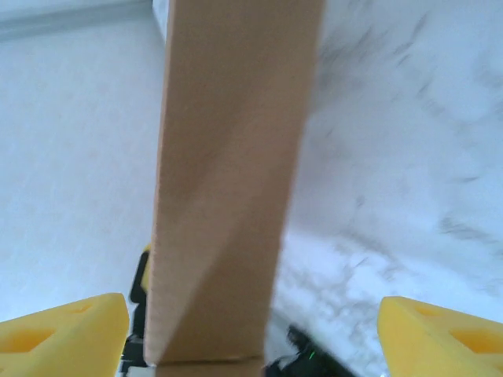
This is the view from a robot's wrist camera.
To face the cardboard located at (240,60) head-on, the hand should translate 0.005 meters left and 0.068 meters up.
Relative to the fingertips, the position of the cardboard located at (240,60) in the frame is higher.
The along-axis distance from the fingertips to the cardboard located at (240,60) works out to 0.039 meters.
